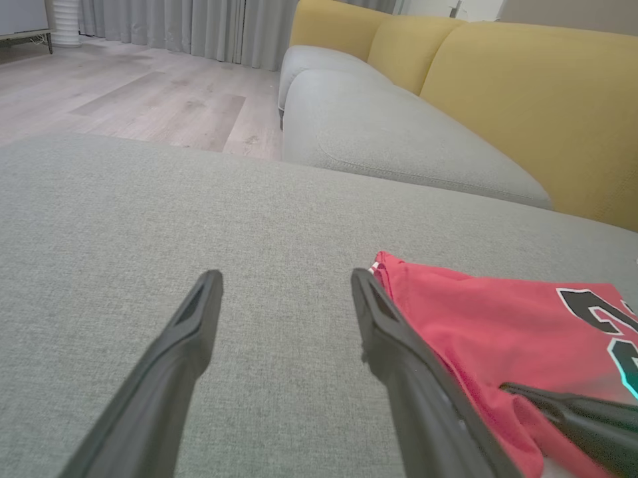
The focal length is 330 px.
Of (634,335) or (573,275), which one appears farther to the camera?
(573,275)

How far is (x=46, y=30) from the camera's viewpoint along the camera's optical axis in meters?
2.08

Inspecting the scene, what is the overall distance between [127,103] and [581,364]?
2.02 meters

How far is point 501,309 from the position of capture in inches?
9.19

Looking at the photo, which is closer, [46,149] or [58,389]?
[58,389]

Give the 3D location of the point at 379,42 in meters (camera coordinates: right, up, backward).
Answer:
(0.416, 1.381, -2.352)

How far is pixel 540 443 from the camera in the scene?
0.17m

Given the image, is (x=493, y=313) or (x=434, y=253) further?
(x=434, y=253)

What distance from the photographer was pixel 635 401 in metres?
0.19

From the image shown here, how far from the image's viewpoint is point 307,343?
0.677 ft

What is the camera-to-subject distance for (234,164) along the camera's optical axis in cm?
40.8

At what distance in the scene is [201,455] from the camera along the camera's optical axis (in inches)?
5.71

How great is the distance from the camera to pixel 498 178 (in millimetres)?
714

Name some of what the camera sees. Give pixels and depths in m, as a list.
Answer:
- garment (492, 325): 0.226 m
- yellow backrest (557, 99): 0.851 m

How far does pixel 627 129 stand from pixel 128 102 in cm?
196.9

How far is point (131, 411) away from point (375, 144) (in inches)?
27.16

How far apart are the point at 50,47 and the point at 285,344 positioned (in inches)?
124.61

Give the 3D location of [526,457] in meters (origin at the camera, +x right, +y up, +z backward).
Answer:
(0.099, -0.105, -0.156)
